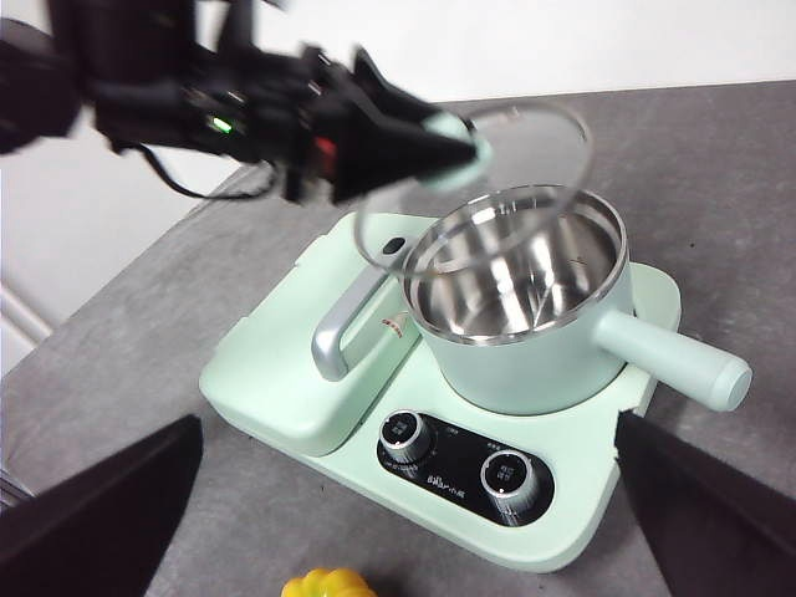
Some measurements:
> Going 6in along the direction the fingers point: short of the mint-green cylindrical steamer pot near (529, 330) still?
yes
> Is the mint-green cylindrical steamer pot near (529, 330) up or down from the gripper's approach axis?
Shift down.
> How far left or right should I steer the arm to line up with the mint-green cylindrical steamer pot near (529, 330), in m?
Estimate: 0.072m right.
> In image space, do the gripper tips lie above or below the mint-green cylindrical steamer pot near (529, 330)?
The gripper tips appear below the mint-green cylindrical steamer pot near (529, 330) in the picture.
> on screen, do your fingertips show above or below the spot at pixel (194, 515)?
The fingertips appear above the spot at pixel (194, 515) in the camera image.
